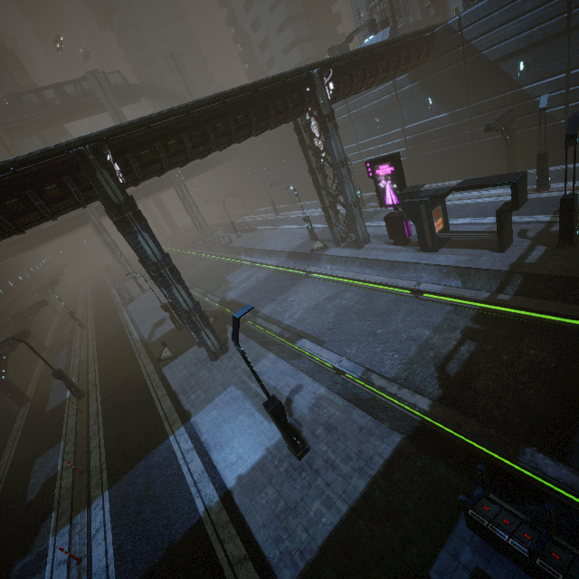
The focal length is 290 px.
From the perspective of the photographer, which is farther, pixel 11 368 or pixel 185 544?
pixel 11 368

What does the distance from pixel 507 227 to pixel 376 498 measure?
14.3 m

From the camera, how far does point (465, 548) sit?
650 centimetres

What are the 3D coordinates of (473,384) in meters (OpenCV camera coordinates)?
(6.92, 3.55, 10.88)

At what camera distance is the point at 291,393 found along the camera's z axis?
41.1 ft

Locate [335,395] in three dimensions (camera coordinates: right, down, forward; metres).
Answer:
(1.82, 4.23, 11.51)

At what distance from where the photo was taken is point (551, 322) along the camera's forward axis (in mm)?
11617

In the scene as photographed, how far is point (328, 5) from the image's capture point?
51219mm

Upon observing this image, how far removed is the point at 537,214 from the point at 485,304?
8.04 m

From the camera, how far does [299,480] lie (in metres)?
9.20

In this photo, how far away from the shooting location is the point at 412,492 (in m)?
7.78

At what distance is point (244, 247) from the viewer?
3691 centimetres

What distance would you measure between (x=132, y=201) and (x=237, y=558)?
13.9 meters

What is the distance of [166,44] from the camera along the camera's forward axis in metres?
64.1

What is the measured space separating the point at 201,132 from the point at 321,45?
51.4 m

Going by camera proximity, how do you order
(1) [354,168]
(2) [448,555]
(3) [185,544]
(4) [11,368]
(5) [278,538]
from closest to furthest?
(2) [448,555] < (5) [278,538] < (3) [185,544] < (4) [11,368] < (1) [354,168]

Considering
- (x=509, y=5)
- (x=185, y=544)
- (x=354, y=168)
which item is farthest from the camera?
(x=354, y=168)

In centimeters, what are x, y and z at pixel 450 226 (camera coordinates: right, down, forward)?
(1113, -433, 1995)

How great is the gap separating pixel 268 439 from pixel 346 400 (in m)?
3.35

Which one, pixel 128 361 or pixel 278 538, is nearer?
pixel 278 538

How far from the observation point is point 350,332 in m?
16.2

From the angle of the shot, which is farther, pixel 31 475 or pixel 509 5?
pixel 509 5

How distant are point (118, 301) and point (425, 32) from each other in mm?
42666
